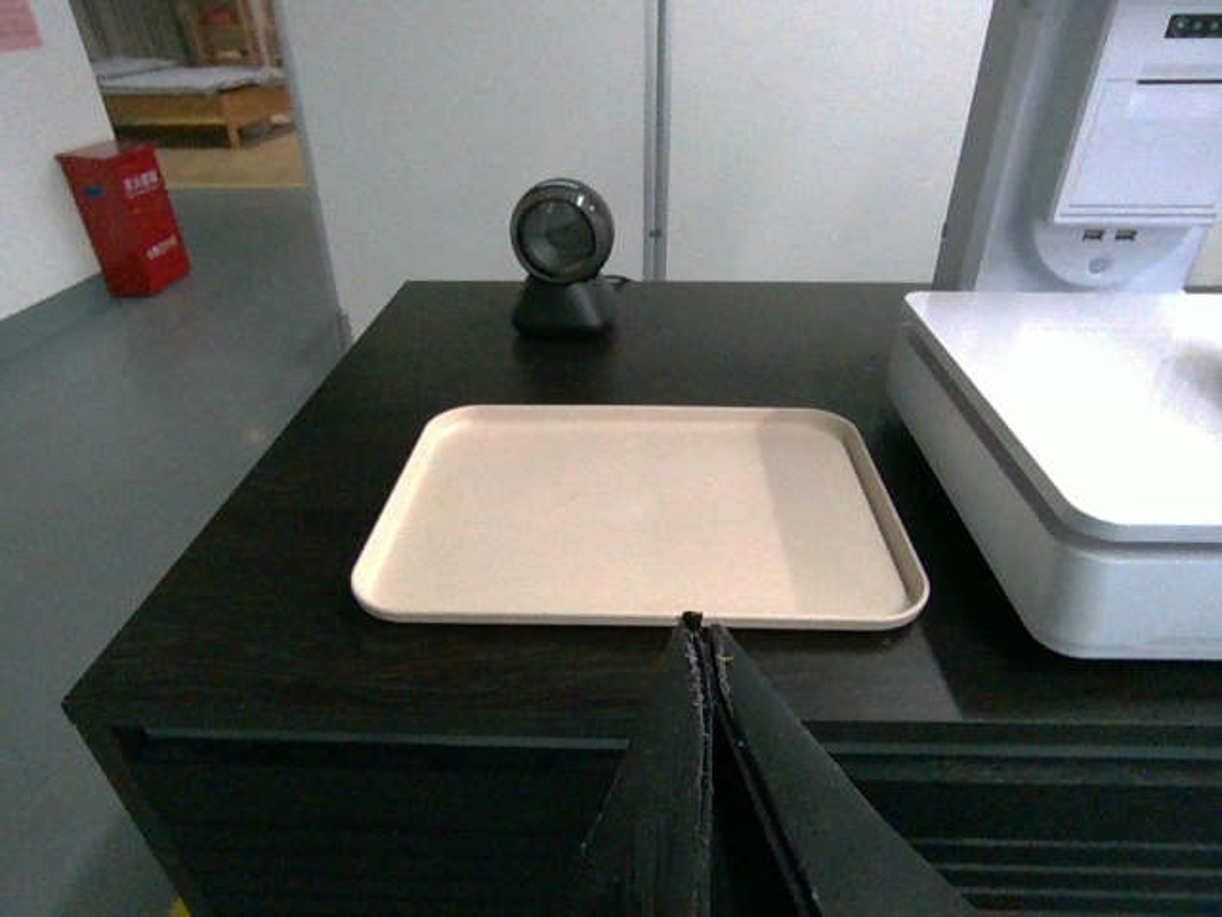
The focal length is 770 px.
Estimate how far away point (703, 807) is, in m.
0.079
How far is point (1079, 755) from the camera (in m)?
0.341
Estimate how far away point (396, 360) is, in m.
0.667
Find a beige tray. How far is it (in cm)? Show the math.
Pixel: (749, 516)
Opposite edges: (383, 511), (897, 520)
Span in pixels = sqrt((897 - 383)^2 + (520 - 511)^2) = 514 px
True span ≈ 30.2 cm
Distance from the camera = focal length * true span / span in pixels = 770 * 30.2 / 514 = 45.2 cm
